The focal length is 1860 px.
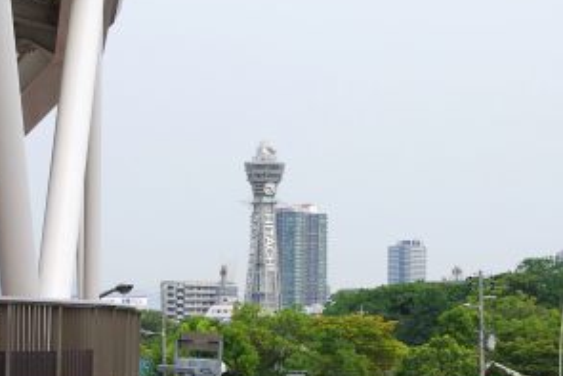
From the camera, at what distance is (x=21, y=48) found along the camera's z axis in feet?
116

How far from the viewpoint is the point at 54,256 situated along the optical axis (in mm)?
20507

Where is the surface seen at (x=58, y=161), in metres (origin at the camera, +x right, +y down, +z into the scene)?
(-2.46, -0.29, 20.49)

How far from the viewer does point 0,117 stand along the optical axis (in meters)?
17.5

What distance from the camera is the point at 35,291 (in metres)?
18.6

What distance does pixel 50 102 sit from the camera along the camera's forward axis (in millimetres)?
43084

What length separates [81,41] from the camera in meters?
21.4

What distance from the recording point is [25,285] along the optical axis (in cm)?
1828

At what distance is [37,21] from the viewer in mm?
32372

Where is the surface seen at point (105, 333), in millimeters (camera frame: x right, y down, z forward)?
(-1841, 1520, 19453)

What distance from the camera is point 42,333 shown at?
53.5ft
